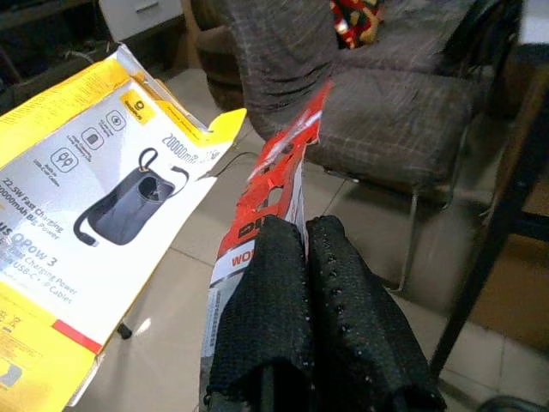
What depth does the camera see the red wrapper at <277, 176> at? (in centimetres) About 14.3 cm
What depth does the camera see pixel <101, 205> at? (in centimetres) About 19.2 cm
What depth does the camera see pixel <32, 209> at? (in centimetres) About 17.0 cm
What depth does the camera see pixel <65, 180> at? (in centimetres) About 18.3 cm
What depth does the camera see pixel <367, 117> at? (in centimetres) About 79.2 cm
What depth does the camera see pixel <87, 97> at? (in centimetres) About 20.3 cm
